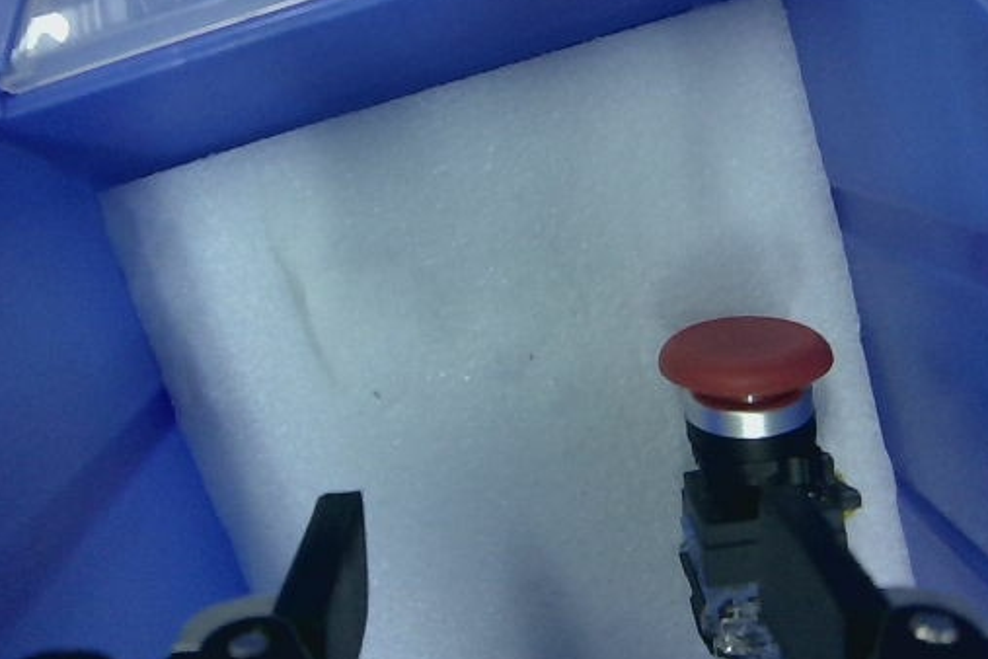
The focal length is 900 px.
[request] For the blue plastic bin seen at <36, 507>, the stationary target, which direction must the foam seen at <412, 301> be moved horizontally in the image?
[reply] left
[request] Would the fingertips go beyond being level with the foam seen at <412, 301> if the gripper moved 4 cm the way it points?
[reply] no
[request] Toward the foam seen at <412, 301>, does the blue plastic bin seen at <36, 507> need to move up or down in the image?
[reply] up
